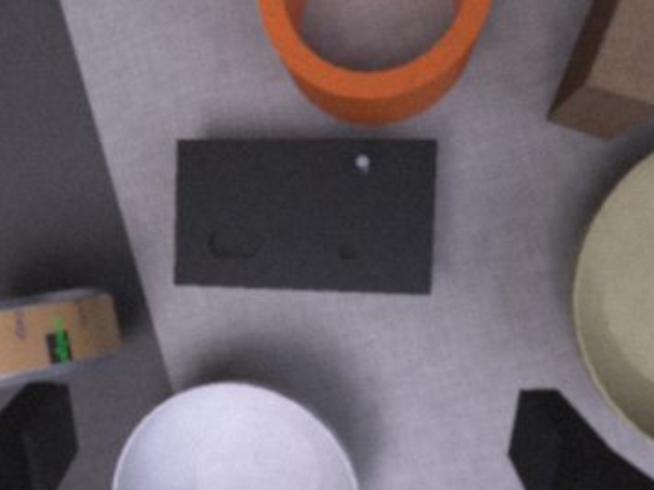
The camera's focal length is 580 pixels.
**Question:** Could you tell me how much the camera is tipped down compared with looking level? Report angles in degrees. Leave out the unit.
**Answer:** 83

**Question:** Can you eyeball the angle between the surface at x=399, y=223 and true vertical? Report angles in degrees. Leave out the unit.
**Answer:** 90

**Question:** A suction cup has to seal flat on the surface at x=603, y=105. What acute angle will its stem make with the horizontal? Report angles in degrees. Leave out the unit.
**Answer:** 0

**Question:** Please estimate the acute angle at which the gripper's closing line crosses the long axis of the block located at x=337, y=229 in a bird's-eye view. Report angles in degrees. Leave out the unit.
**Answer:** 1

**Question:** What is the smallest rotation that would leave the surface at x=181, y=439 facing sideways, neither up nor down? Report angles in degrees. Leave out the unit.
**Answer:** 43

